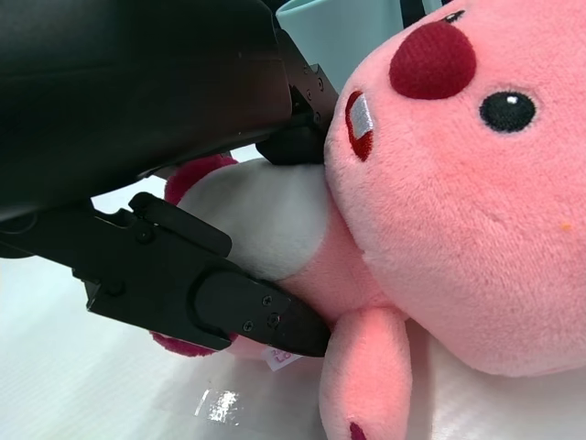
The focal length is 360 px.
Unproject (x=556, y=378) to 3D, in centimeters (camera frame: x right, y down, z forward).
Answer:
(7.6, 4.7, 10.6)

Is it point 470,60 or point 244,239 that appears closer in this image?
point 470,60

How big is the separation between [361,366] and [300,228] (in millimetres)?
41

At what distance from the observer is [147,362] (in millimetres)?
164

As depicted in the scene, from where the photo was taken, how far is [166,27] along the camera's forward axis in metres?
0.06

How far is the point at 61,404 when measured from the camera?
16.3 centimetres

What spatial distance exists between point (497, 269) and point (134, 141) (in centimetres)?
7.5

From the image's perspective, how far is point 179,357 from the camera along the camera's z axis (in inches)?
6.39

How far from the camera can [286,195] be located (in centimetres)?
10.4

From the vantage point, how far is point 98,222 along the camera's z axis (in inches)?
2.82

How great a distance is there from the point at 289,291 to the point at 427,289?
0.04m

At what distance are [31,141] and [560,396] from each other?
139 mm

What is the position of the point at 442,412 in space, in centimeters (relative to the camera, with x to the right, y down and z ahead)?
(4.4, 5.9, 10.9)

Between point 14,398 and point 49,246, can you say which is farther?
point 14,398

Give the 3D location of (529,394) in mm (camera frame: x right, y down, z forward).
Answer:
(68, 51, 105)

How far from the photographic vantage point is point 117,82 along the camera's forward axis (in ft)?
0.19

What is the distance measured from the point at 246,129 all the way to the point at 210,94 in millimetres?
12

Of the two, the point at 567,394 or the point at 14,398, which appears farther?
the point at 14,398

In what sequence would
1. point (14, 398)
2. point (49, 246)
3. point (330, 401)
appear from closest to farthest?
point (49, 246) → point (330, 401) → point (14, 398)

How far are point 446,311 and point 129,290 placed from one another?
73mm

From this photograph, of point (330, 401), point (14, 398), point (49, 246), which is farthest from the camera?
point (14, 398)

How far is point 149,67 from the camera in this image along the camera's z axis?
61 mm

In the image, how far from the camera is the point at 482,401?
0.354ft
